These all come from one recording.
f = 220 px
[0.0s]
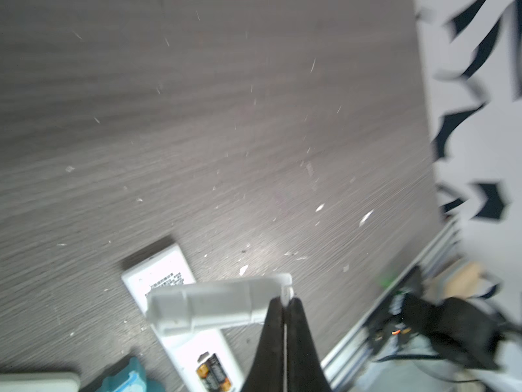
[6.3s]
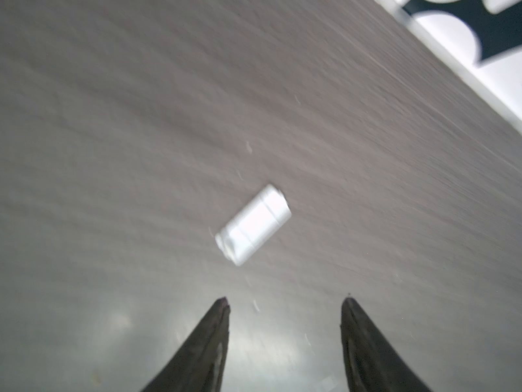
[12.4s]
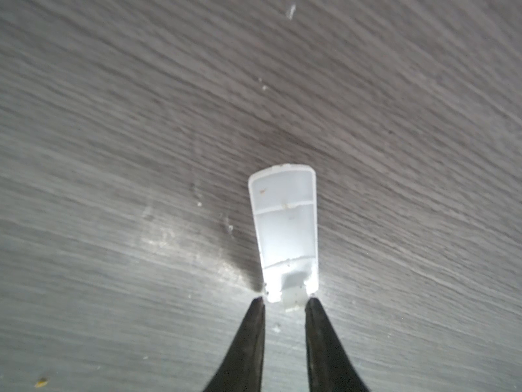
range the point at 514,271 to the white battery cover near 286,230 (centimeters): 13.2
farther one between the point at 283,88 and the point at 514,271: point at 514,271
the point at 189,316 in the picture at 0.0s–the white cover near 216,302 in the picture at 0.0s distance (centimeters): 1.3
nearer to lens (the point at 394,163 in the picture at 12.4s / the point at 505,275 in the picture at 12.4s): point at 394,163 in the picture at 12.4s
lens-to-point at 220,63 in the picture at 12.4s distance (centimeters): 7.0
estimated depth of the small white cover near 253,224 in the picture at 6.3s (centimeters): 18.3
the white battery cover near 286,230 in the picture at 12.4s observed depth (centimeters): 8.7
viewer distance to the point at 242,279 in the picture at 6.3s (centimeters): 18.8
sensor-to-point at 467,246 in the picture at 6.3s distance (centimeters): 24.8
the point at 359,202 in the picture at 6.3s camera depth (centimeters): 20.5
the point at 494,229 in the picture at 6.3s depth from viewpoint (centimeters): 25.8
